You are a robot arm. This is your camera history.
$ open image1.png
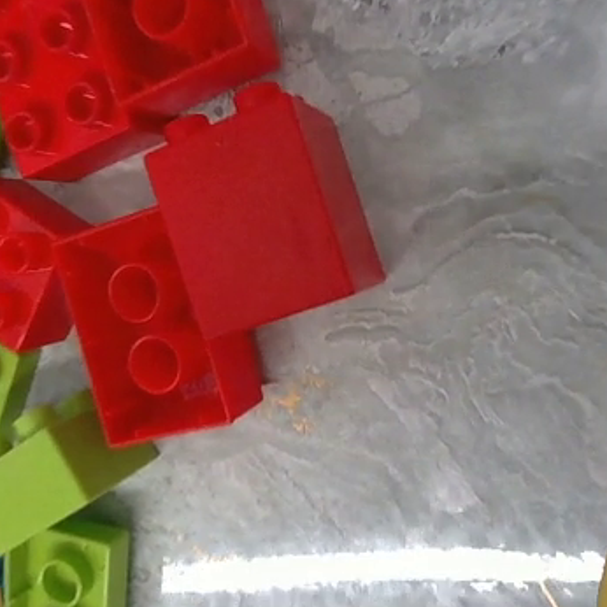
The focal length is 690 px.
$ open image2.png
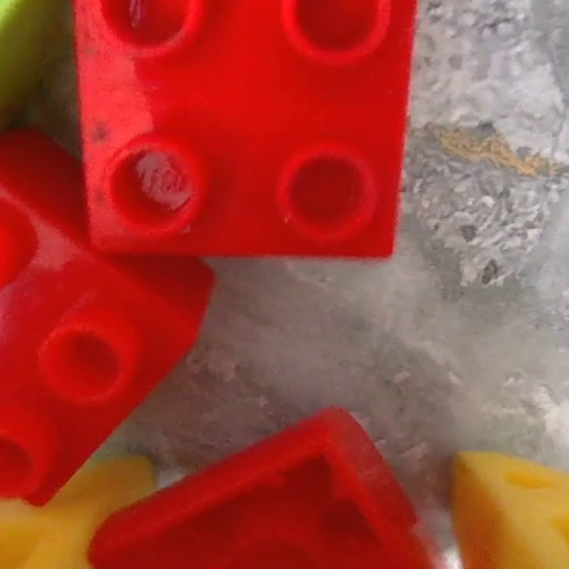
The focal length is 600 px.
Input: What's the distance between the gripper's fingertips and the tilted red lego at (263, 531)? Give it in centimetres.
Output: 2.6 centimeters
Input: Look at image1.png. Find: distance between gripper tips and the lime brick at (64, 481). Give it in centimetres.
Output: 7.5 centimeters
